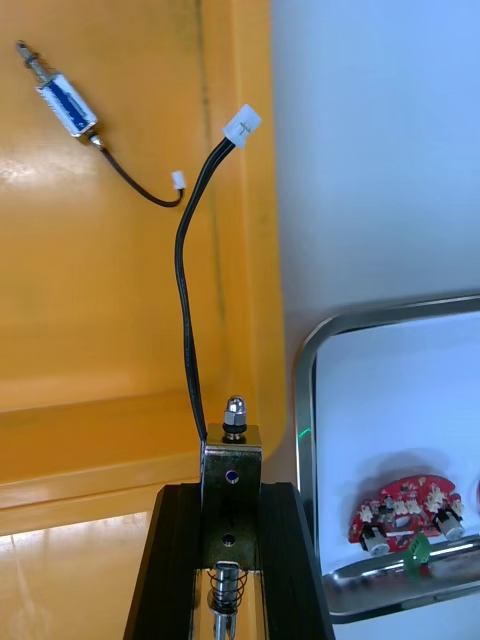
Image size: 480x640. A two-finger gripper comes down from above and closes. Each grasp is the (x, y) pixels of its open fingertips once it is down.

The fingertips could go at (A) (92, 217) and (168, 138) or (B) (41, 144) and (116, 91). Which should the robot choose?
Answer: B

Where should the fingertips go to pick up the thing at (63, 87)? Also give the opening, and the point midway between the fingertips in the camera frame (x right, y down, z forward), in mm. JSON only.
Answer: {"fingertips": [[54, 143], [109, 101]], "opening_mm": 37, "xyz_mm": [-79, -101, 208]}

